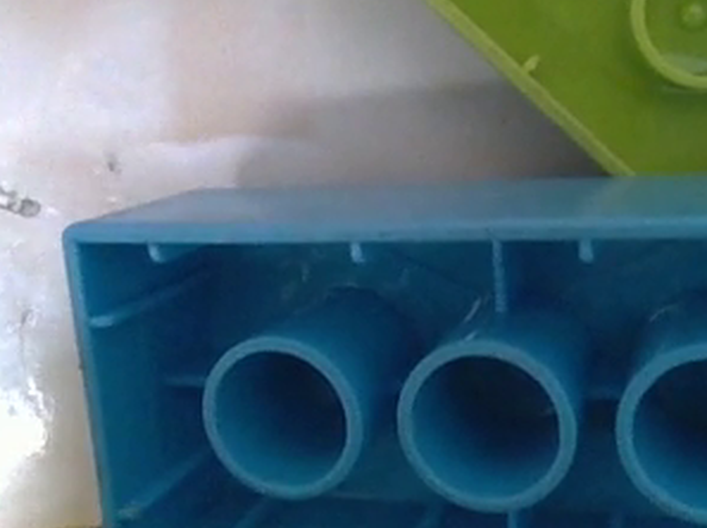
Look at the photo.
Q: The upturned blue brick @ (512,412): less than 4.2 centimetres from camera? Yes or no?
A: no
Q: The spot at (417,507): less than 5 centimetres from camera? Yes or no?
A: no
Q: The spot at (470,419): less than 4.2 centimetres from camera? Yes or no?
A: no
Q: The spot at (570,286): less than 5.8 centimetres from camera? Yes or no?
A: no
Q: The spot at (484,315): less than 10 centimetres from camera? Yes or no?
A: yes
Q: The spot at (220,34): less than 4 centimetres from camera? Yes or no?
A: no
